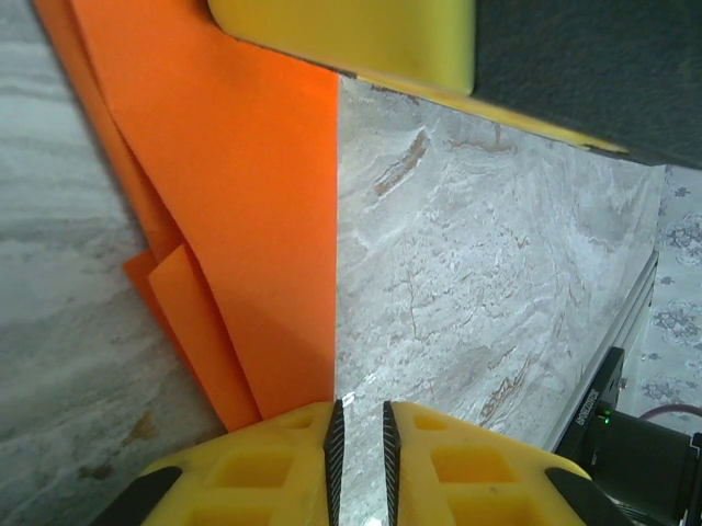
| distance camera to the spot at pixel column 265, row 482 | 0.07 m |
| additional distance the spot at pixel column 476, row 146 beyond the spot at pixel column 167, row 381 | 0.06 m |
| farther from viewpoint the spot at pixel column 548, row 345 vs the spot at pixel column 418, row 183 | the spot at pixel column 548, row 345 |
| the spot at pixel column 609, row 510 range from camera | 0.05 m |
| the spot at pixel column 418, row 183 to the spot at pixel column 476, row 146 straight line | 0.03 m |
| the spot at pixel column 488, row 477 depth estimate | 0.07 m |
